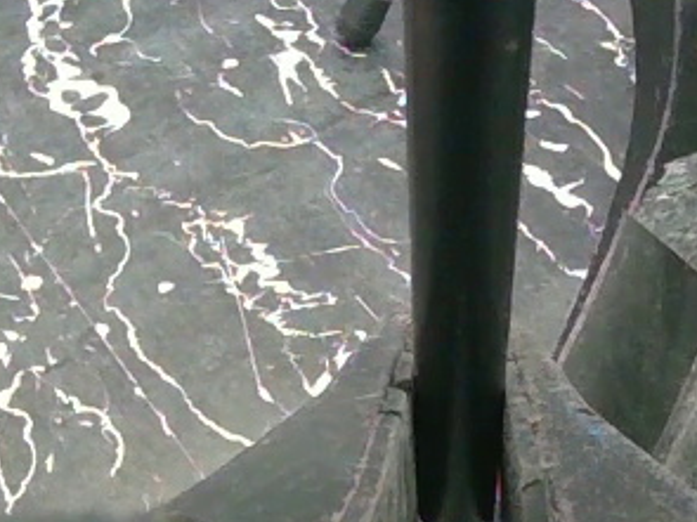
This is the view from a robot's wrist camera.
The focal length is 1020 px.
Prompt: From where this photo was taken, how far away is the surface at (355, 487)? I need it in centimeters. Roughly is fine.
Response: 9cm

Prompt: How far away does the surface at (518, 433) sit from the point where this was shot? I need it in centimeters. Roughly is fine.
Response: 10cm

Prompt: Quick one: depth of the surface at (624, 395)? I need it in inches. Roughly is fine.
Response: 7in

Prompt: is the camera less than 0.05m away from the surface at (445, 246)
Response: no

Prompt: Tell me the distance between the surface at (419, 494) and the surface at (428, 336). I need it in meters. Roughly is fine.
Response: 0.02m

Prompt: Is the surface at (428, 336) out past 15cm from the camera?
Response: no

